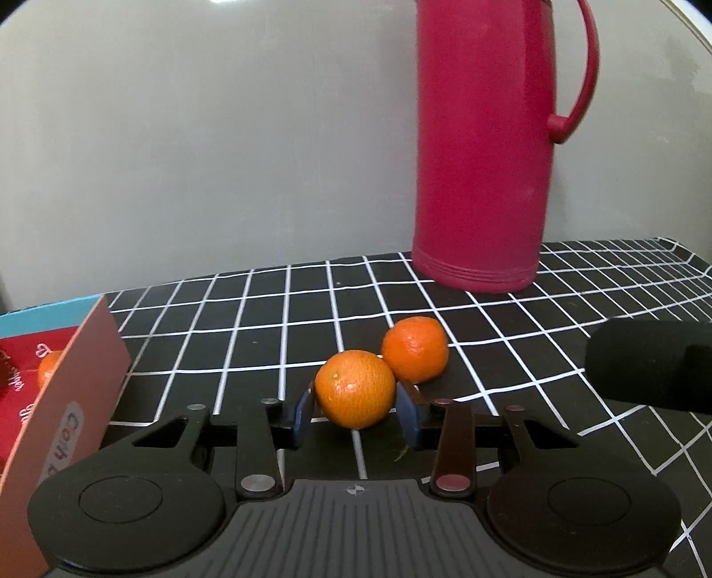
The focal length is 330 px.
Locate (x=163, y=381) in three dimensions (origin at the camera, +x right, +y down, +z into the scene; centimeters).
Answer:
(-12.9, 5.0, 19.4)

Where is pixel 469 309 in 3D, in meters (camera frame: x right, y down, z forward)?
(0.094, 0.002, 0.258)

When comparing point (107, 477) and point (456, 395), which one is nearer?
point (107, 477)

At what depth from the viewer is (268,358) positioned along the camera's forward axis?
8.54 inches

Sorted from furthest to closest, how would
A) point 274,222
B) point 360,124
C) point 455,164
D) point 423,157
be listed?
point 274,222, point 360,124, point 423,157, point 455,164

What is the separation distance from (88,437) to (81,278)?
12.49 inches

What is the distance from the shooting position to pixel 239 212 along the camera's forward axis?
33.5 cm

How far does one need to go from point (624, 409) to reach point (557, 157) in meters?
0.34

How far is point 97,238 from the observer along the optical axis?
314mm

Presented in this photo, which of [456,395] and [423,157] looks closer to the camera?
[456,395]

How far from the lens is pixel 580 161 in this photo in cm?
34.7

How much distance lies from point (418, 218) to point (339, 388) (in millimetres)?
215

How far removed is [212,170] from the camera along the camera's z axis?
0.31m

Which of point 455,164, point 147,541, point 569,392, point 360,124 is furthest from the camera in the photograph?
point 360,124

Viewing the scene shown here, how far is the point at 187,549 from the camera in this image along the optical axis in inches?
1.51

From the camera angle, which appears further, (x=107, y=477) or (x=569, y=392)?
(x=569, y=392)

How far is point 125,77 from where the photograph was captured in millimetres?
229

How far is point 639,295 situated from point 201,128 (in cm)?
50.4

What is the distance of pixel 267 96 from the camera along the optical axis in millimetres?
278

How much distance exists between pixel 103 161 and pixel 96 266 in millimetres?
135

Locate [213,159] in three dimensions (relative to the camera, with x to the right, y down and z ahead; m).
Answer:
(-0.148, -0.156, 0.302)

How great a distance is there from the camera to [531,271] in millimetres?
279

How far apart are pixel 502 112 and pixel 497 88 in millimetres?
20
